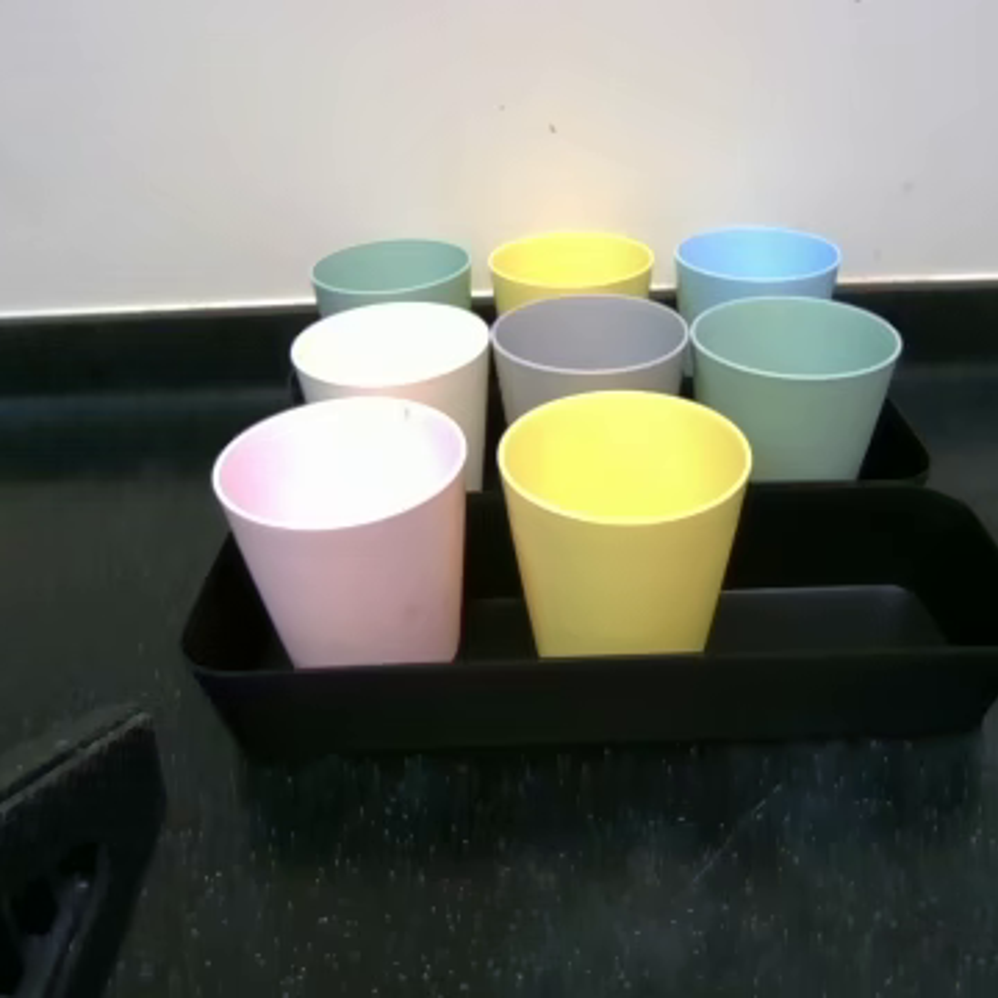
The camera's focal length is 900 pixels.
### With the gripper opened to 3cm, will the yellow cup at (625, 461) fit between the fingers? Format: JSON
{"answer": false}

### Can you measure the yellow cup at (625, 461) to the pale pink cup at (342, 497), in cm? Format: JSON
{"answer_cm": 9.8}

